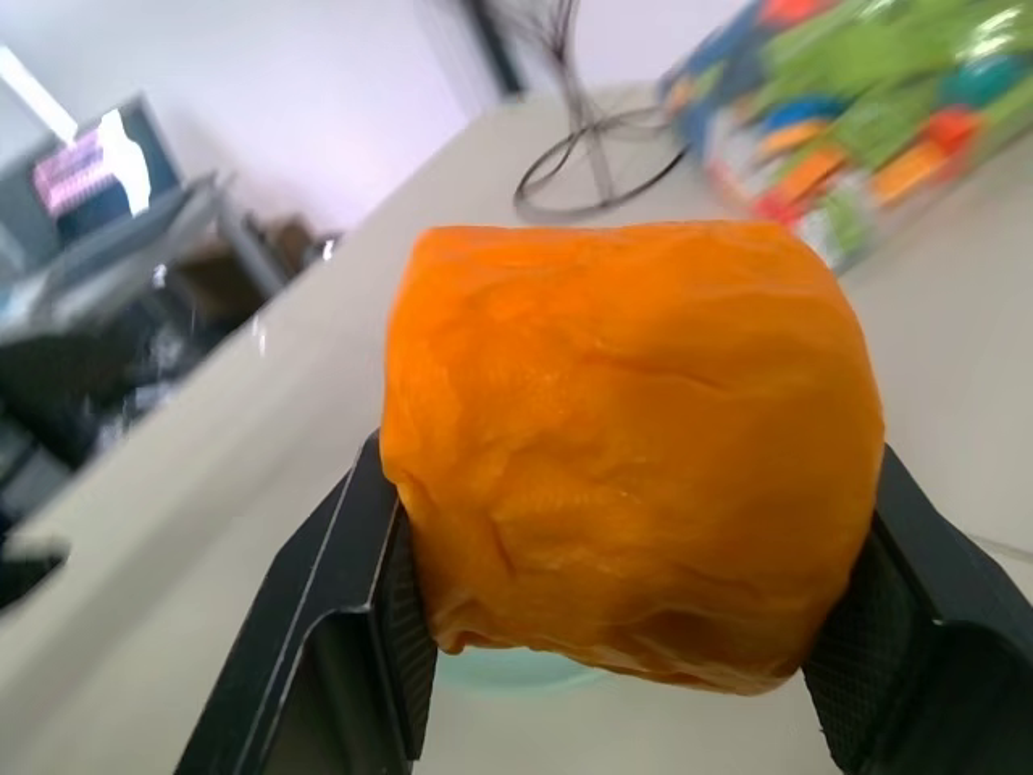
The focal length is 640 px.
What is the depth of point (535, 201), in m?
0.557
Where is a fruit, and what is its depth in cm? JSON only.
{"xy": [633, 486], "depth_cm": 5.8}
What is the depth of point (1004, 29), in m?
0.311
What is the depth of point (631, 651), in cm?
6.7
